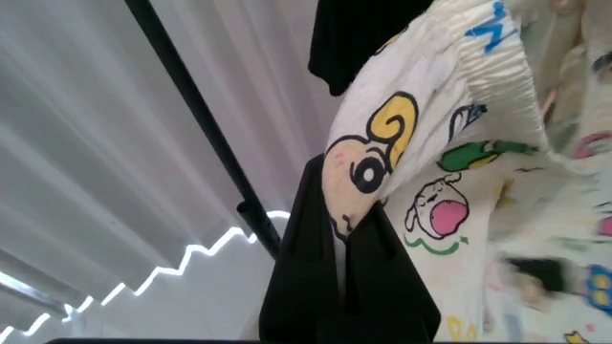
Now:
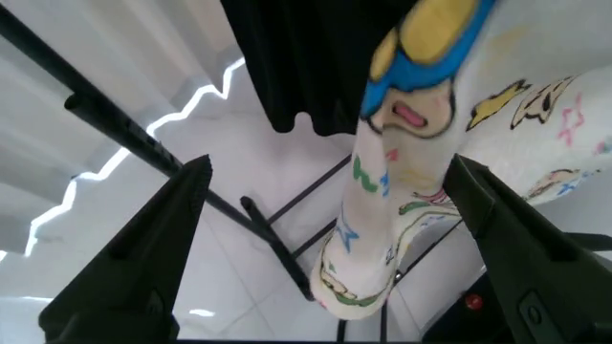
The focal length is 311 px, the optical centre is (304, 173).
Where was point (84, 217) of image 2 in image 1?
[189, 270]
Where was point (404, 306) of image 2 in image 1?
out of view
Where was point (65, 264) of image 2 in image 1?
[164, 308]
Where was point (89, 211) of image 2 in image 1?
[194, 266]
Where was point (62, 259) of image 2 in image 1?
[163, 303]
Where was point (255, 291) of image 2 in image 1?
out of view
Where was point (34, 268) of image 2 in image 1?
[141, 304]
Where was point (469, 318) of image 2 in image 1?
out of view
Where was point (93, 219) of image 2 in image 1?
[195, 274]
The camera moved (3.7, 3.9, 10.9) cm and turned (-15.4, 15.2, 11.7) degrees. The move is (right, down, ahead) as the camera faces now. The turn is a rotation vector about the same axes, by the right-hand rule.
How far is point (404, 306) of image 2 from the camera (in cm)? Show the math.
Same point in image 1: out of view, so can't triangulate
Estimated depth ≈ 63.1 cm
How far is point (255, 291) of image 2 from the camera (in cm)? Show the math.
Same point in image 1: out of view, so can't triangulate
Estimated depth ≈ 92.9 cm
